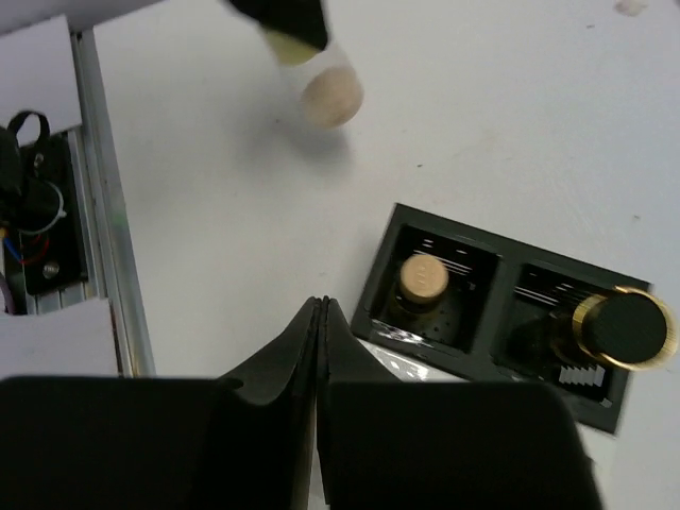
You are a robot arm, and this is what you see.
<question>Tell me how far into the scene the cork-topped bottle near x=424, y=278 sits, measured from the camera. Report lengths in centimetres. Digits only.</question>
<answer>25.7</answer>
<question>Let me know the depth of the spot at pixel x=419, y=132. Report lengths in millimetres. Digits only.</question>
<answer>478</answer>
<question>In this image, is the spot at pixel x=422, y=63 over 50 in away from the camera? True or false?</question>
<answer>false</answer>
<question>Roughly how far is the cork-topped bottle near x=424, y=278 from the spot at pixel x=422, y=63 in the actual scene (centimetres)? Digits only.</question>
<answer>35.3</answer>
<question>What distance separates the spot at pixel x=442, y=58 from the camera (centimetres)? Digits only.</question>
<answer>50.0</answer>
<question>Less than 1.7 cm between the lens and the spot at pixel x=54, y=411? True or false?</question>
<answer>false</answer>
